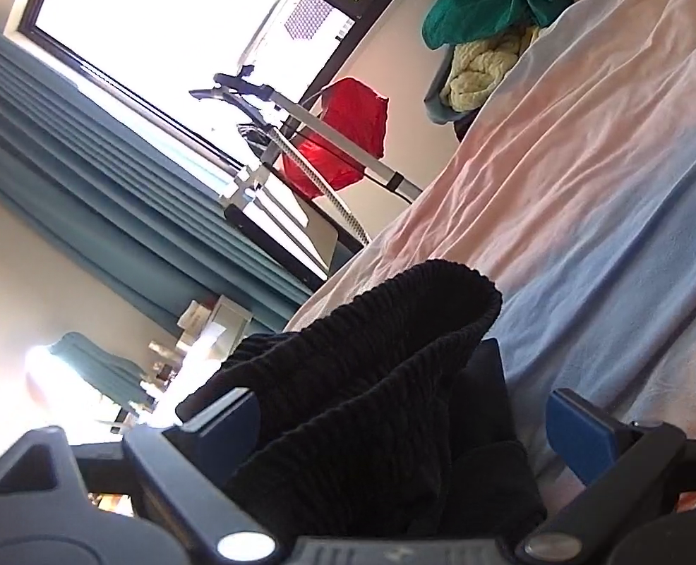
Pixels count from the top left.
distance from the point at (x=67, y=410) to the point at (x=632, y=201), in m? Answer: Roughly 2.14 m in a straight line.
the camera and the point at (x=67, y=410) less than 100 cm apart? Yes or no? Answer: No
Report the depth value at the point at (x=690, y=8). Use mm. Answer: Around 403 mm.
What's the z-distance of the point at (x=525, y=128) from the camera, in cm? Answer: Maybe 60 cm.
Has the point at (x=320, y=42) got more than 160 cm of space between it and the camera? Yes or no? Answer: Yes
